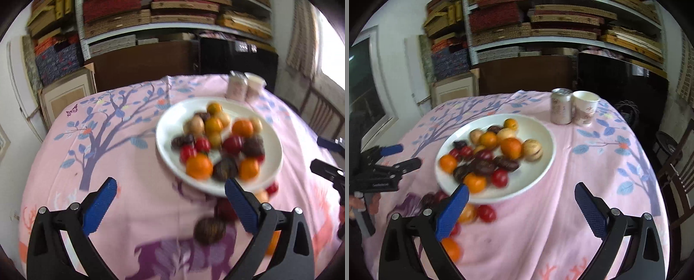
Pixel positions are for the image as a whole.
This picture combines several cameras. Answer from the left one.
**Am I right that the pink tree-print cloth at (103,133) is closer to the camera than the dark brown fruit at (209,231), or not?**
no

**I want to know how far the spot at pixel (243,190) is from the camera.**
8.5 centimeters

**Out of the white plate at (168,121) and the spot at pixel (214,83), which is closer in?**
the white plate at (168,121)

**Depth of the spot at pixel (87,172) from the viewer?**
21.7 centimeters

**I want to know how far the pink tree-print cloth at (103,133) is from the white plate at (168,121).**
16.1 centimeters

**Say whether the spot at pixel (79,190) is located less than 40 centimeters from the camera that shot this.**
yes

